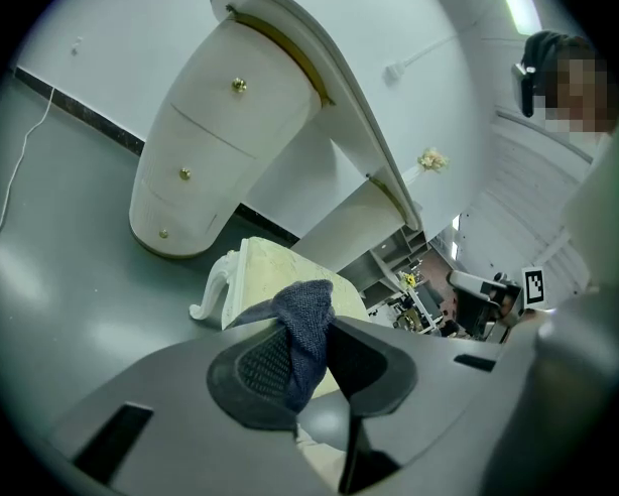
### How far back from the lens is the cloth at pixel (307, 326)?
9.4 cm

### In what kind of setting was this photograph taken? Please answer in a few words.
An indoor room with furniture

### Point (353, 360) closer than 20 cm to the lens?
yes

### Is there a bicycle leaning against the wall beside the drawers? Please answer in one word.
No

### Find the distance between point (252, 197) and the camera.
90.1 cm

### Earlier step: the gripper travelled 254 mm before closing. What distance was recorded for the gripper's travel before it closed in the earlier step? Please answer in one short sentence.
The gripper travelled 254 mm before closing.

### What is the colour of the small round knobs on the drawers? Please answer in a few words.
Gold

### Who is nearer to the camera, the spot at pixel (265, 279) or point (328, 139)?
the spot at pixel (265, 279)

